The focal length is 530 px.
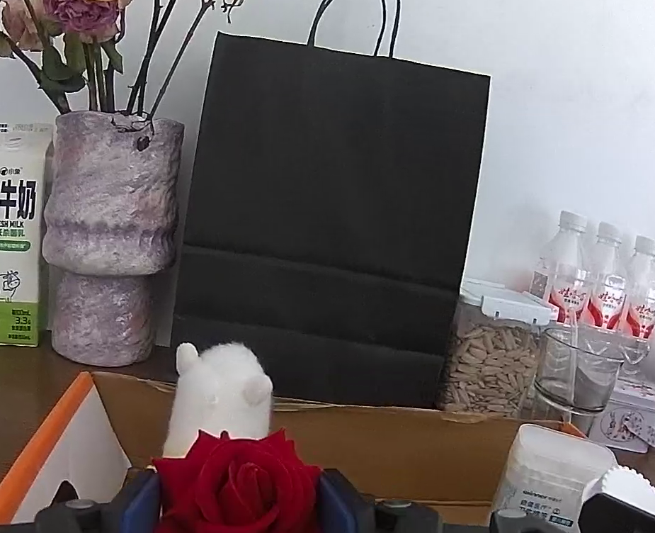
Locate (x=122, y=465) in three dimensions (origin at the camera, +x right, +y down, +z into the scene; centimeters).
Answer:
(-12.2, 11.9, 28.6)

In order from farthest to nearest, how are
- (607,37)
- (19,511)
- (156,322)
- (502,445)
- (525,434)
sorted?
(607,37) → (156,322) → (502,445) → (525,434) → (19,511)

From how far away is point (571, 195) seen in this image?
58.6 centimetres

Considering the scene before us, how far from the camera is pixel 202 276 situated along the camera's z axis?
45.8cm

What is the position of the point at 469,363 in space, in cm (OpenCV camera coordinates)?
(13.9, 8.9, 49.3)

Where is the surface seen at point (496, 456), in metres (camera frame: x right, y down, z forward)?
(0.117, 0.122, 0.326)

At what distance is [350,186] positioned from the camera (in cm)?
46.0

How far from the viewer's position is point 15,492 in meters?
0.161

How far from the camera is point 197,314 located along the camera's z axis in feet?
1.515

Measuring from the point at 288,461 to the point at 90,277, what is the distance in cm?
38.2

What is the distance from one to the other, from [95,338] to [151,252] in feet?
0.323

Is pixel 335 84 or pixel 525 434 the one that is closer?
pixel 525 434

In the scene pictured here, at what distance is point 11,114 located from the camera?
52.2 cm

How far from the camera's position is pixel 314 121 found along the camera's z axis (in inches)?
17.92

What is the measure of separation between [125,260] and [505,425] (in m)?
0.337

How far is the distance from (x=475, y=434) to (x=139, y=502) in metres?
0.266

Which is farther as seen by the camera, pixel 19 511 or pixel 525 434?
pixel 525 434

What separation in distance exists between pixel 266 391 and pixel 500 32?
0.508 meters

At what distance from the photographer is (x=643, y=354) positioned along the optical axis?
0.574m

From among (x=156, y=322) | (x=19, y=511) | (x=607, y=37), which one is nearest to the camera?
(x=19, y=511)

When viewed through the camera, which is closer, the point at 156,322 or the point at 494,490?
the point at 494,490

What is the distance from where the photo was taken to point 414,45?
54.8 cm

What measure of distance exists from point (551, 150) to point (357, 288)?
30.8 centimetres
